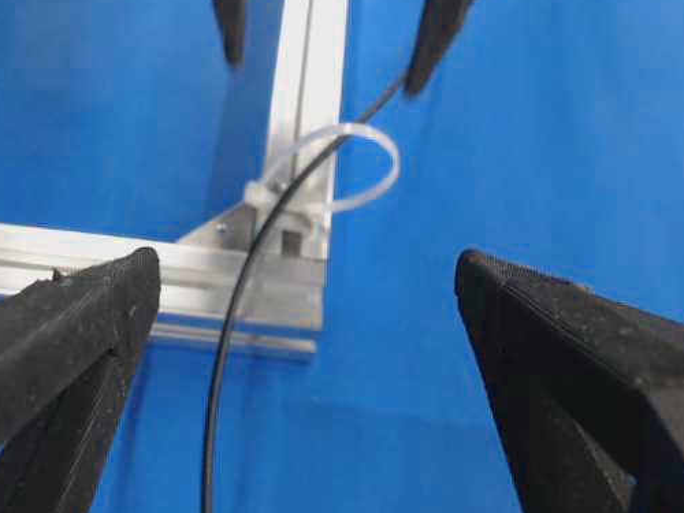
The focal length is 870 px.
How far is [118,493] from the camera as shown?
0.30 meters

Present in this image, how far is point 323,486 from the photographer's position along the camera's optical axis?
312mm

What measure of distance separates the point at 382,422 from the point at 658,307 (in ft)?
0.44

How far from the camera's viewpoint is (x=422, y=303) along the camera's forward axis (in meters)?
0.36

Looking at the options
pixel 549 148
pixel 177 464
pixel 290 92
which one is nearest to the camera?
pixel 177 464

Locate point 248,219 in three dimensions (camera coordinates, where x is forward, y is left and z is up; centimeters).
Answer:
(33.8, 3.7, 1.4)

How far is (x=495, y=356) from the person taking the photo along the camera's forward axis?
0.455 feet

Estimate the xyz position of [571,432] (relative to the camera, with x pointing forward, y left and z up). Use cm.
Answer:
(12.1, -3.1, -2.4)

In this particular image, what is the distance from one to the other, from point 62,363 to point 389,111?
32.2 cm

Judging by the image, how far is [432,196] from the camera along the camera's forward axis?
0.39m

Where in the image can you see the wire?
(231, 312)

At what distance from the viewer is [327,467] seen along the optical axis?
12.42 inches

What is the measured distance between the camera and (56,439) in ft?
0.40

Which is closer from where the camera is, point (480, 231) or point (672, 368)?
point (672, 368)

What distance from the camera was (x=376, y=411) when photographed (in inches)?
13.00

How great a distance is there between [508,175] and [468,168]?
0.061 feet

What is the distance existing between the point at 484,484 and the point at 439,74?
0.20 metres

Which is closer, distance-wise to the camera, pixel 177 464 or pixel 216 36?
pixel 177 464
